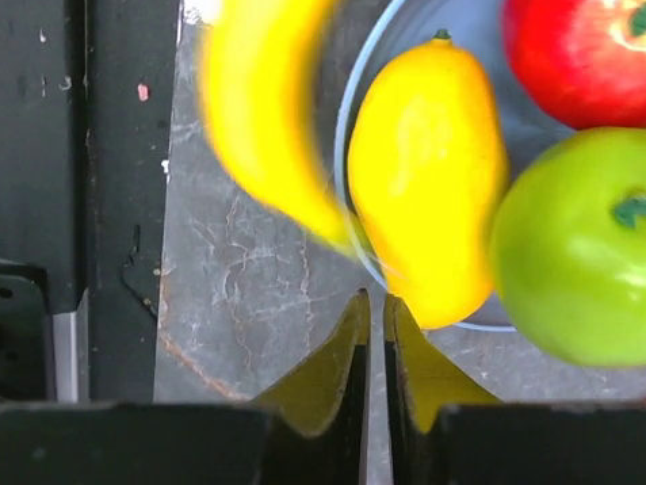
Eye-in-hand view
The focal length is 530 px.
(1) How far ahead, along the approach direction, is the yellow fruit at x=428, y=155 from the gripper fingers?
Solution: 5.9 cm.
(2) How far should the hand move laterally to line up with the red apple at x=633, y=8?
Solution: 7.1 cm right.
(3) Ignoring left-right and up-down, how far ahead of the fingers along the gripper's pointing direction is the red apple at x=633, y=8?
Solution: 6.2 cm.
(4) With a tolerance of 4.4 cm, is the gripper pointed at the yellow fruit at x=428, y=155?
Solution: Yes.
